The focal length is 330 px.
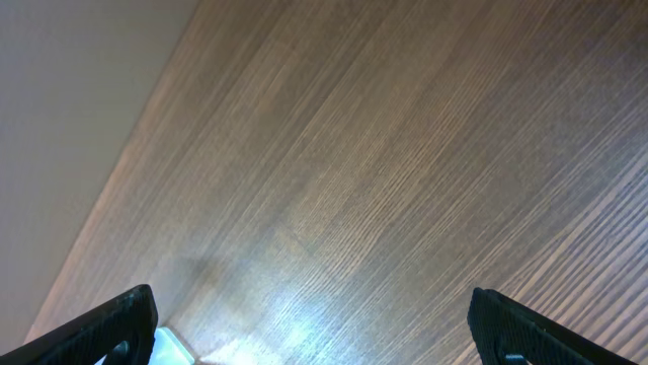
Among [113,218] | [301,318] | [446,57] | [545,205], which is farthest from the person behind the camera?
[113,218]

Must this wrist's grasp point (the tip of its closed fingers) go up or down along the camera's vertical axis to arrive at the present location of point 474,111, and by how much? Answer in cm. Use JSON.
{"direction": "up", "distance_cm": 10.0}

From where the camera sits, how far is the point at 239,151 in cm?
40.8

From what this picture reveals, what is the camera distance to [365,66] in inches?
13.78

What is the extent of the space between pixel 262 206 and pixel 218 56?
21.2 centimetres

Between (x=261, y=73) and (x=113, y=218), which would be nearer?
(x=261, y=73)

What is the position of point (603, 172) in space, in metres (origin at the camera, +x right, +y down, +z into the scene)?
(0.227, -0.007, 0.261)

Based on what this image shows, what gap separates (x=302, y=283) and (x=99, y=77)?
0.37 metres

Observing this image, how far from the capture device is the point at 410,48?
1.089 feet

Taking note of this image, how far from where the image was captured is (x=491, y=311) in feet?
0.28

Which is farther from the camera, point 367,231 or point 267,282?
point 267,282

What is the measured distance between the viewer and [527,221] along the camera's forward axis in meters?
0.28

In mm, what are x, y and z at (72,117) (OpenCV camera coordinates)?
(-327, -84, 428)

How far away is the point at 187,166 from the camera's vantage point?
440 millimetres

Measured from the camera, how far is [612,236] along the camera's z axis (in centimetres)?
25.6

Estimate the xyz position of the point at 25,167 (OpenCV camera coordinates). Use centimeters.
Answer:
(-38.4, -1.7, 42.3)

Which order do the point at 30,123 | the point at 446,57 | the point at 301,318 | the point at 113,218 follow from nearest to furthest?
the point at 446,57 → the point at 301,318 → the point at 30,123 → the point at 113,218

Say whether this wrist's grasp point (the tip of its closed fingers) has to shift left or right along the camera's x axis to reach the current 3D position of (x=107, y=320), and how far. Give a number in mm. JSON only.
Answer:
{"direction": "left", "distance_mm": 47}

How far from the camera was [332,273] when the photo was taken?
34.6 cm

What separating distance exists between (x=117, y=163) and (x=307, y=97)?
32.7cm

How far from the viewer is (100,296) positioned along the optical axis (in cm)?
49.1

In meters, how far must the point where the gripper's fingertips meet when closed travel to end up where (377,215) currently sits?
0.24

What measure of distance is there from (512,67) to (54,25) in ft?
1.58

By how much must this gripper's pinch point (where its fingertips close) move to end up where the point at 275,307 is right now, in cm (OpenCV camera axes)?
(-5.1, 10.8, 27.5)

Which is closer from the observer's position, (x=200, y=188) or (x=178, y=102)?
(x=200, y=188)

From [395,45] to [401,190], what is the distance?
5.91 inches

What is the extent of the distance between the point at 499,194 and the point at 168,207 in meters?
0.40
